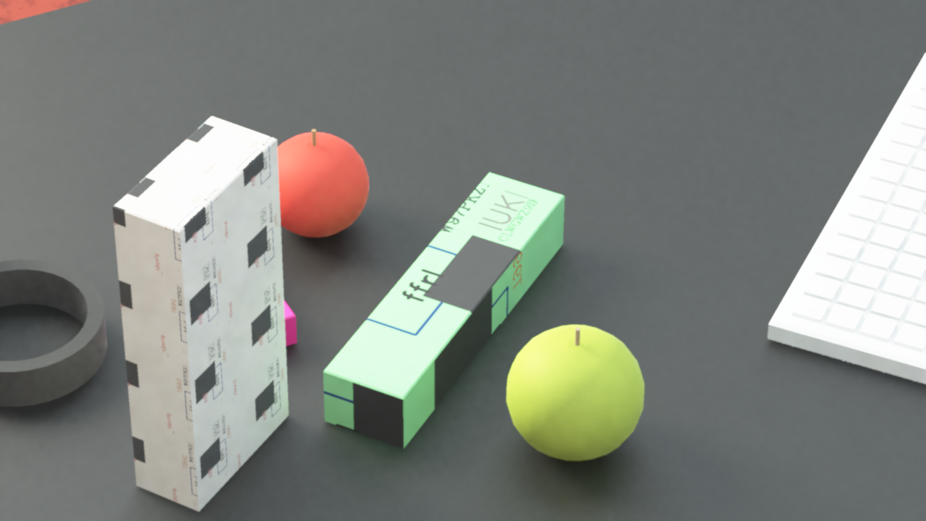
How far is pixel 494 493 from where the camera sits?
1.505 meters

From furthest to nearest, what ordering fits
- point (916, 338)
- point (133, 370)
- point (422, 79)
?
point (422, 79)
point (916, 338)
point (133, 370)

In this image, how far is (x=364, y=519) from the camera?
4.888 feet

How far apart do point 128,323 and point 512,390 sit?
20.1 cm

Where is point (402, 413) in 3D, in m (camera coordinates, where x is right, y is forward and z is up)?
(-0.031, 1.515, -0.078)

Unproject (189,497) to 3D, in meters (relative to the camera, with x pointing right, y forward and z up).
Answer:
(-0.137, 1.490, -0.119)

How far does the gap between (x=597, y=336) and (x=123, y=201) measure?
26.0cm

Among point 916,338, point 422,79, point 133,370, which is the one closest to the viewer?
point 133,370

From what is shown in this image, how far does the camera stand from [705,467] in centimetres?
152.1

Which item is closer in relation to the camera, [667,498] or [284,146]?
[667,498]

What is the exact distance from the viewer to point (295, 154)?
1.638m

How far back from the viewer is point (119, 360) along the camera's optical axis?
158.4cm

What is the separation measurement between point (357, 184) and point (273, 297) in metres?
0.168

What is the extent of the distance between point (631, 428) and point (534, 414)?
5.1cm

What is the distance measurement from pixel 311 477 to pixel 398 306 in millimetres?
110

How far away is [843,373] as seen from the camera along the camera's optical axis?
1579 mm

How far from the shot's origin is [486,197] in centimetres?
163.8

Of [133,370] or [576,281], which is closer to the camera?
[133,370]

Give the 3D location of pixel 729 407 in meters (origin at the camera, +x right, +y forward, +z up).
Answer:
(0.140, 1.557, -0.077)

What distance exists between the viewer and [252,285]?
1465 mm

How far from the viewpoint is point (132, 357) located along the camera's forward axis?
4.759 ft

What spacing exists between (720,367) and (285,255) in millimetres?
254
